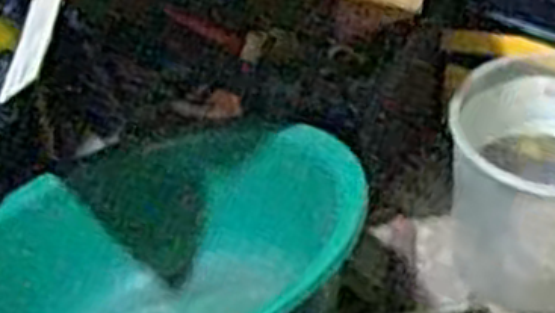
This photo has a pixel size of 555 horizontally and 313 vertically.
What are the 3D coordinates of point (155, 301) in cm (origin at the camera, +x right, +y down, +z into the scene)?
(-10.6, 12.5, 97.8)

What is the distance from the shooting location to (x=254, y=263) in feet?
3.169

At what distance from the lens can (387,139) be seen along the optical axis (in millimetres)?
1073

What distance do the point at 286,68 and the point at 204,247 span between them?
183 millimetres

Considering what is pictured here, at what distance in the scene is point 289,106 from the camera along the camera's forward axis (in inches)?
41.93

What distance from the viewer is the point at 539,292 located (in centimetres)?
100.4

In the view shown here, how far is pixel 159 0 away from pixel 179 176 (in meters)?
0.160

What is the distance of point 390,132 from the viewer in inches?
42.18

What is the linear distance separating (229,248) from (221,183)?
6.2 centimetres

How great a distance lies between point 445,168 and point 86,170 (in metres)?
0.329

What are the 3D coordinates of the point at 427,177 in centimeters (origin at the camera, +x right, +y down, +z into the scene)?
(13.8, 1.9, 107.1)

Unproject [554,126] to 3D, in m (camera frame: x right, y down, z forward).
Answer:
(0.241, -0.027, 1.018)

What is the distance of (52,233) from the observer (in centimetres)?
100.3

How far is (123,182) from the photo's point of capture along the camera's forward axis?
3.401ft

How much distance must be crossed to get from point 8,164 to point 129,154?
11.2 cm

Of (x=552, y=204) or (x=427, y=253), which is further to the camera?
(x=427, y=253)

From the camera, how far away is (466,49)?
1.046 m

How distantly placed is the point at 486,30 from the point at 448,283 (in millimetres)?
235

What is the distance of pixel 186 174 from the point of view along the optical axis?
1.027m
